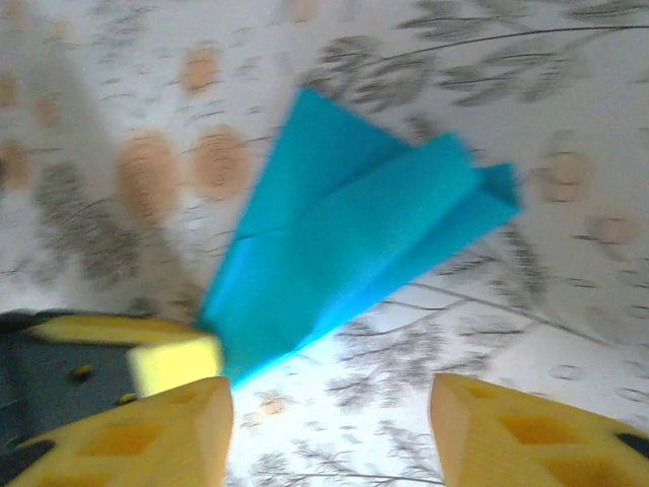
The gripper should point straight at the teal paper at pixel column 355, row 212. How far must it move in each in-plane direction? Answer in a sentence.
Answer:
In the plane at right angles to the fingers, the tool must move to align with the teal paper by 0.8 cm to the right and 2.7 cm up.
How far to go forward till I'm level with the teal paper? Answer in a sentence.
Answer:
Depth-wise, along the approach, the teal paper lies in front of the fingers by 5.0 cm.
